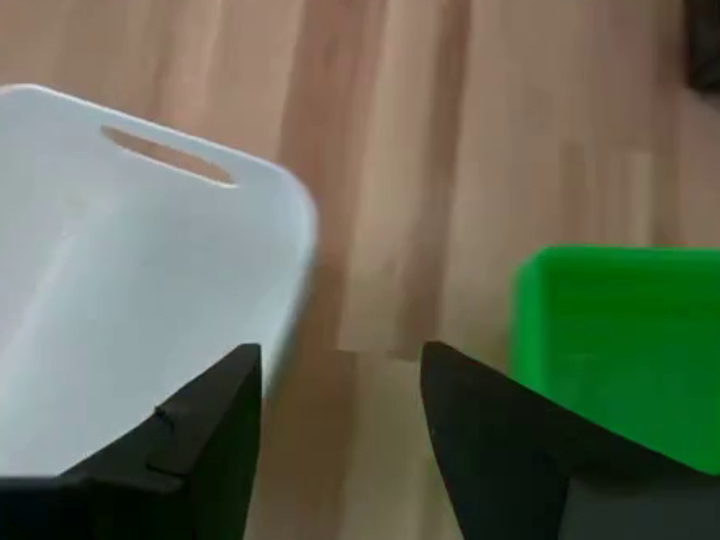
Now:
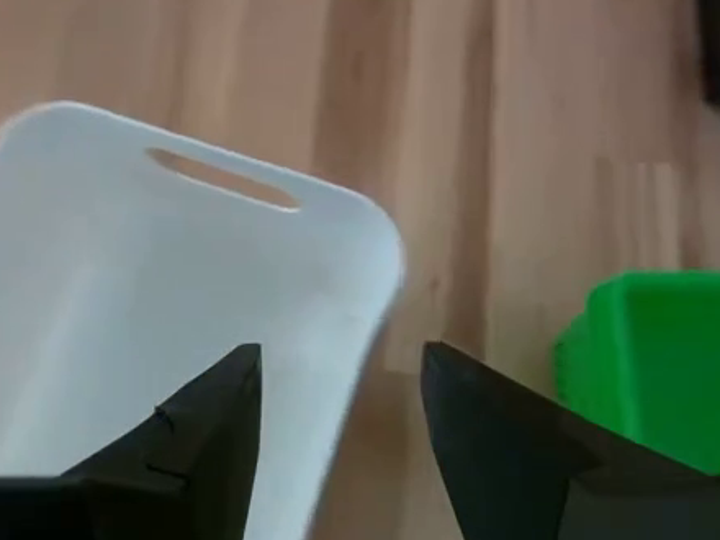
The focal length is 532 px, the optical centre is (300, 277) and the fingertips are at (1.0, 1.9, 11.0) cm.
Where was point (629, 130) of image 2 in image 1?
[604, 116]
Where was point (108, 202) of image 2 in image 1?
[82, 183]
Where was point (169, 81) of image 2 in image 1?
[154, 72]
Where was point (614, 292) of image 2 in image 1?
[532, 265]
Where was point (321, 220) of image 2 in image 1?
[252, 194]
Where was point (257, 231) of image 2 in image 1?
[205, 209]
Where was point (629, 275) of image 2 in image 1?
[549, 249]
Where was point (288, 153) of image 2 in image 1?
[255, 140]
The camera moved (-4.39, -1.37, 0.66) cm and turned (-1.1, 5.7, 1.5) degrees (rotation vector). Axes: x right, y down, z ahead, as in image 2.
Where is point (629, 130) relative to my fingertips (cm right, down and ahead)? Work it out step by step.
In image 1: (604, 116)
Lens distortion: small
Corrected for the turn = (604, 116) rotated by (1.1, -5.7, -1.5) degrees = (535, 106)
Shift in x = 535 - 629 = -94 px
Pixels from centre = 535 - 300 = 235 px
Depth = (focal length * move right - pixels from centre * move ahead) / shift = (532 * (-4.39) - 235 * 0.66) / (-94) = (-2335.48 - 155.1) / (-94) = -2490.58 / (-94) = 26.5 cm
Right of the camera ~ 16.6 cm
Down from the camera ~ -7.5 cm
Offset = (right, down, depth) - fingertips = (16.6, -7.5, 26.5) - (1.0, 1.9, 11.0) = (15.6, -9.4, 15.5) cm
If I closed now, would that point be between the fingertips? no
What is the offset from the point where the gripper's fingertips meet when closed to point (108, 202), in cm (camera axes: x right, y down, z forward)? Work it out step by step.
In image 1: (82, 183)
Lens distortion: small
Corrected for the turn = (82, 183) rotated by (1.1, -5.7, -1.5) degrees = (14, 174)
Shift in x = 14 - 108 = -94 px
Pixels from centre = 14 - 300 = -286 px
Depth = (focal length * move right - pixels from centre * move ahead) / shift = (532 * (-4.39) - (-286) * 0.66) / (-94) = (-2335.48 - (-188.76)) / (-94) = -2146.72 / (-94) = 22.8 cm
Right of the camera = (x - centre x) * depth / focal length = (108 - 300) * 22.8 / 532 = -8.2 cm
Down from the camera = (y - centre y) * depth / focal length = (202 - 277) * 22.8 / 532 = -3.2 cm
Offset = (right, down, depth) - fingertips = (-8.2, -3.2, 22.8) - (1.0, 1.9, 11.0) = (-9.2, -5.1, 11.8) cm
If I closed now, would that point be between the fingertips? no
